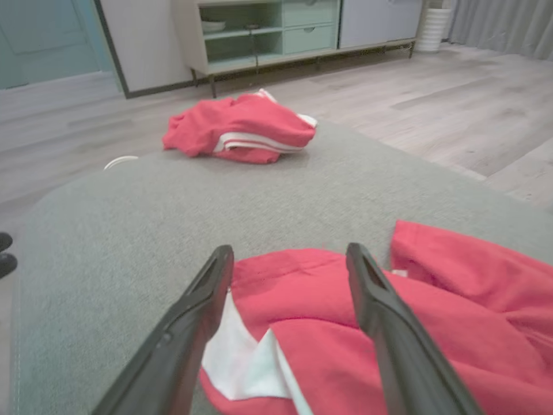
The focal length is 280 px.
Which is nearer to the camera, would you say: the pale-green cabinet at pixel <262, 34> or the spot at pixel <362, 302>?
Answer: the spot at pixel <362, 302>
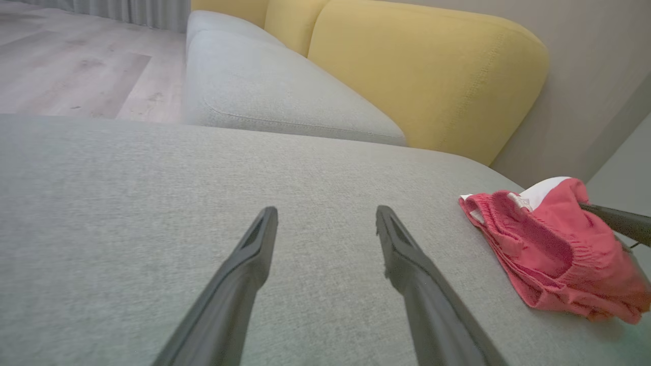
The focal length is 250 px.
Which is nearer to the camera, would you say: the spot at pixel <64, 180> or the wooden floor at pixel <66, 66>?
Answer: the spot at pixel <64, 180>
